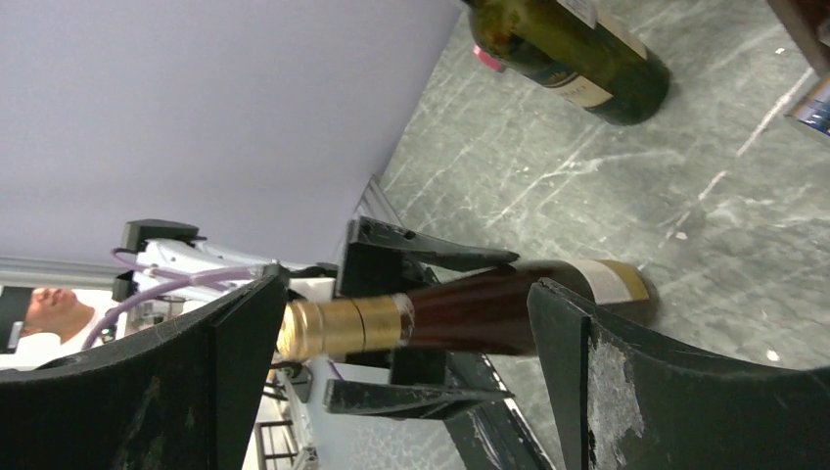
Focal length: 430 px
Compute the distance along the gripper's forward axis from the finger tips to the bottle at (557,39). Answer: 9.3 in
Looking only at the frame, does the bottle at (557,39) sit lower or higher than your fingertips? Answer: Higher
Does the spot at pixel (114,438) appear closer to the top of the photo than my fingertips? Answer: No
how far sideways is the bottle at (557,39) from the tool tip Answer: Right by 4.2 in
